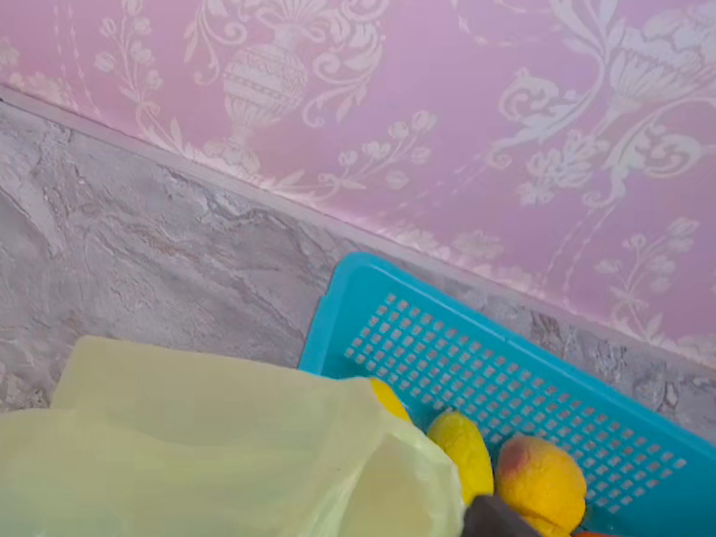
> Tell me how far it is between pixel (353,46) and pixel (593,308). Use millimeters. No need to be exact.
410
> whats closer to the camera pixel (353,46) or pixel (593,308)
pixel (353,46)
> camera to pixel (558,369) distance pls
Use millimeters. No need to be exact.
576
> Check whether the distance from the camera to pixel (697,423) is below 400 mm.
No
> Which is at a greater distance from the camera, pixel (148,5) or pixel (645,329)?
pixel (645,329)
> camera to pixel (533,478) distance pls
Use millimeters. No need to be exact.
576
